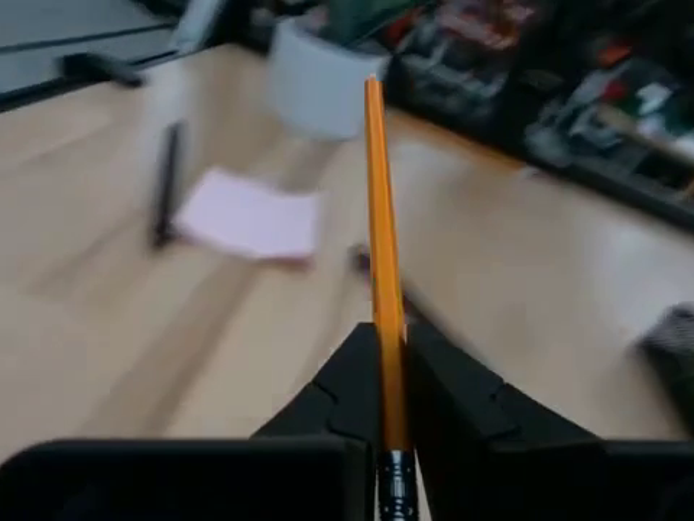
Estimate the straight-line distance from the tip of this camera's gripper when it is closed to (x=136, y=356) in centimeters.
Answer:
11.3

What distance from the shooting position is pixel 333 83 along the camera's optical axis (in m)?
0.39

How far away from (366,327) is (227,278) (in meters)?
0.14

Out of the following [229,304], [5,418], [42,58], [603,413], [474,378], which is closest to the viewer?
[474,378]

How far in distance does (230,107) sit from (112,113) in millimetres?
106

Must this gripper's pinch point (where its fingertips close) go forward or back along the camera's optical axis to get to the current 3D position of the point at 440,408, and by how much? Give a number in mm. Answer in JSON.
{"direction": "back", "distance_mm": 35}

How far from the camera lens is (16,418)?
0.14 m

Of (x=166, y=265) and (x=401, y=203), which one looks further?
(x=401, y=203)

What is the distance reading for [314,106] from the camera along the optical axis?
1.312ft

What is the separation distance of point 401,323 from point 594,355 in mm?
230

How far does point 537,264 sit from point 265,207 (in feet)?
0.70

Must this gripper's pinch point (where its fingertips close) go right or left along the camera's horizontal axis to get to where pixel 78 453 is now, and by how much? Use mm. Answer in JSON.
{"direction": "left", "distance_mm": 30}

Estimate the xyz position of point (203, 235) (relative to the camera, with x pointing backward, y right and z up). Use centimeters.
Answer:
(-24.4, -7.5, 1.3)

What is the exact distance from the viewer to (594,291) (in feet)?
1.17

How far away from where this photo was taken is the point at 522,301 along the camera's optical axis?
307mm

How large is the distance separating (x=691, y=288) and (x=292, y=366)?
0.42m

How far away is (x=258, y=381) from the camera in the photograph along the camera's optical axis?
0.19 m

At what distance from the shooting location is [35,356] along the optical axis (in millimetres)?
162

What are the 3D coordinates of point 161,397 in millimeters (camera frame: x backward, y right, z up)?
(-166, -67, -49)

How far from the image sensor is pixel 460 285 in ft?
0.97

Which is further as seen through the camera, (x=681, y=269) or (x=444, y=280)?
(x=681, y=269)

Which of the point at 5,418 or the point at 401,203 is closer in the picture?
the point at 5,418

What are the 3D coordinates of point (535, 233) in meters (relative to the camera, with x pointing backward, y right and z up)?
(-0.409, 0.165, 0.023)

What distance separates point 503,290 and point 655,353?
103mm

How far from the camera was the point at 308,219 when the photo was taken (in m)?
0.29

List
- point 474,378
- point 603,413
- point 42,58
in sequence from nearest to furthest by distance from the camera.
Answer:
point 474,378 → point 603,413 → point 42,58

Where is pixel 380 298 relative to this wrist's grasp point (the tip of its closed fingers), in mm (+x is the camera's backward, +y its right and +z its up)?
(-8, -1, 10)
